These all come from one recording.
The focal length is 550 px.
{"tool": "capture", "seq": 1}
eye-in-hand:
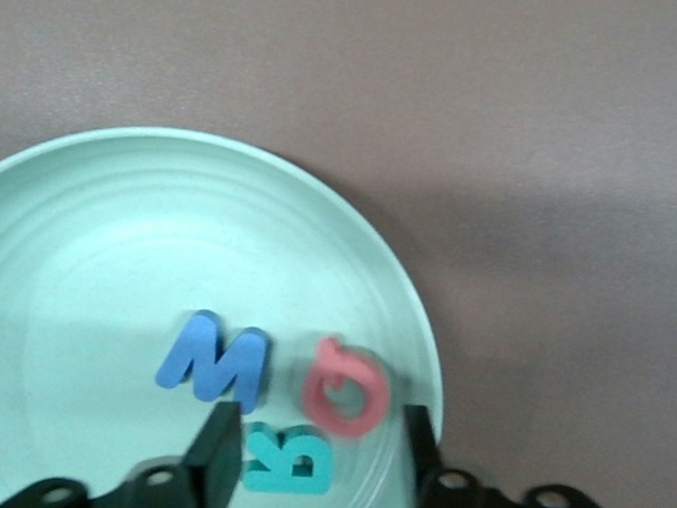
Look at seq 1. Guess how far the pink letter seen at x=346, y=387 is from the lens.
0.215 m
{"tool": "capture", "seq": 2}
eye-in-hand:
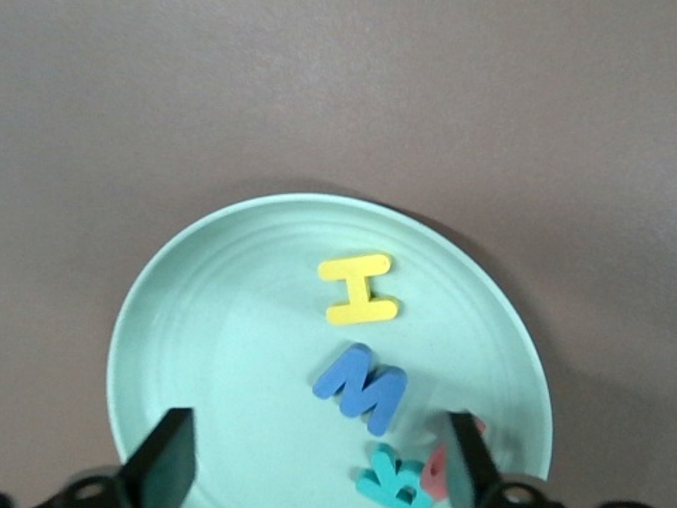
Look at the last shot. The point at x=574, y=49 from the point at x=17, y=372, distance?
0.322 m
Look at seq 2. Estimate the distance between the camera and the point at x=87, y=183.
0.273 m
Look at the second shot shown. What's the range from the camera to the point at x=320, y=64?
0.238 m
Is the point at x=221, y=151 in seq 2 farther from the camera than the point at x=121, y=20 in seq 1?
yes
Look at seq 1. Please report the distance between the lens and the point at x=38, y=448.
0.218 m
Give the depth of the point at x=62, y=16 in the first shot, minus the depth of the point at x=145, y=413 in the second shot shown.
-0.075 m
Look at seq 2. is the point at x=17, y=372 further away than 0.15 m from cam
yes
